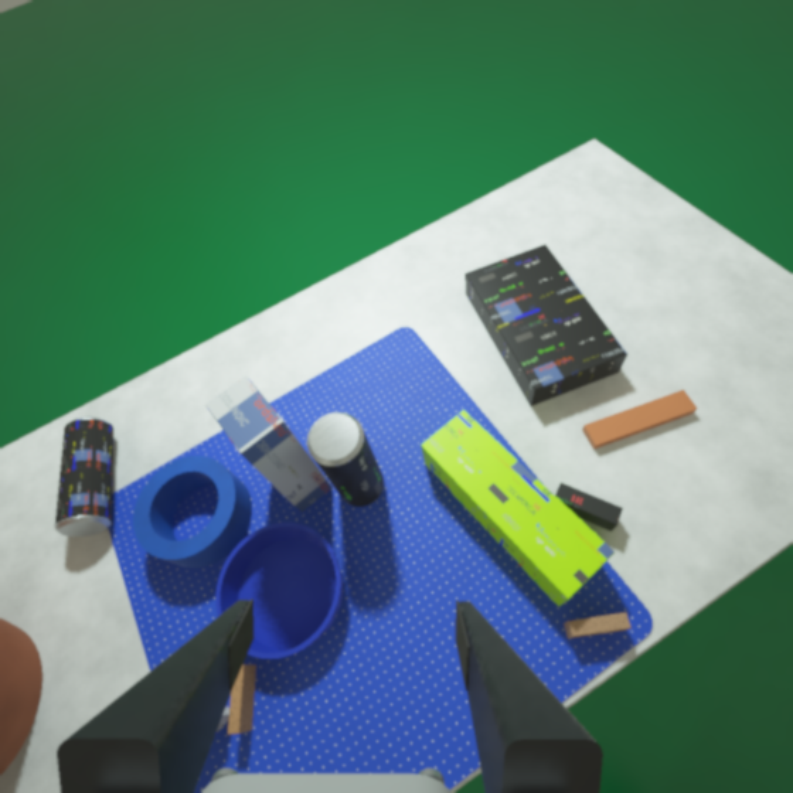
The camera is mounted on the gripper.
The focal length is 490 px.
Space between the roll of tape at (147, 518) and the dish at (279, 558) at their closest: 17 mm
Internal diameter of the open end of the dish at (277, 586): 117 mm
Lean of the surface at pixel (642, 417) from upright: 90 deg
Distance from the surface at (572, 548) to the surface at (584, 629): 71 mm
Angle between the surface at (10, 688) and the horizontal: 79 deg
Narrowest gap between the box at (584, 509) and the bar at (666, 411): 61 mm
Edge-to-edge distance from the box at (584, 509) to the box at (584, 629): 78 mm
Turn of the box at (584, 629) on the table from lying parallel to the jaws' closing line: 7 deg
